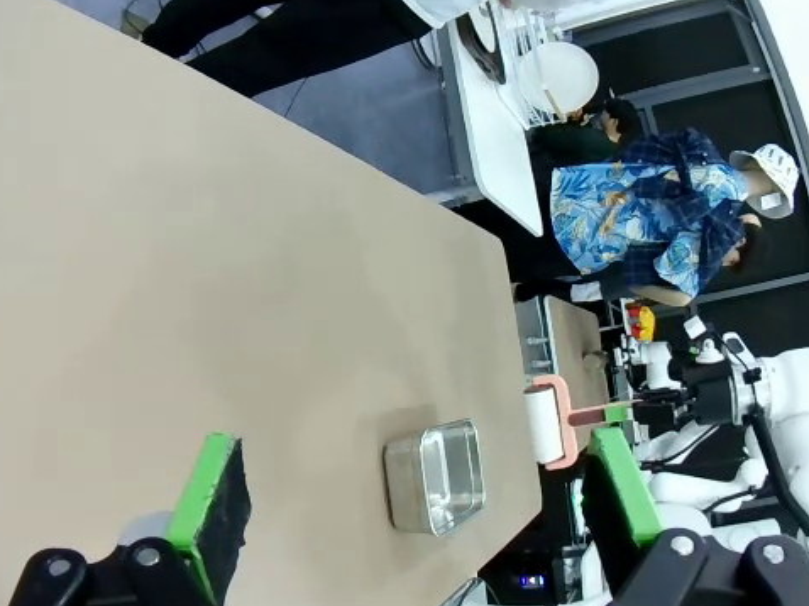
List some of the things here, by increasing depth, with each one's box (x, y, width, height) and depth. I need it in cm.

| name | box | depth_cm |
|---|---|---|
| clear rectangular container | [384, 420, 102, 117] | 78.4 |
| white bucket hat | [729, 144, 70, 76] | 168.7 |

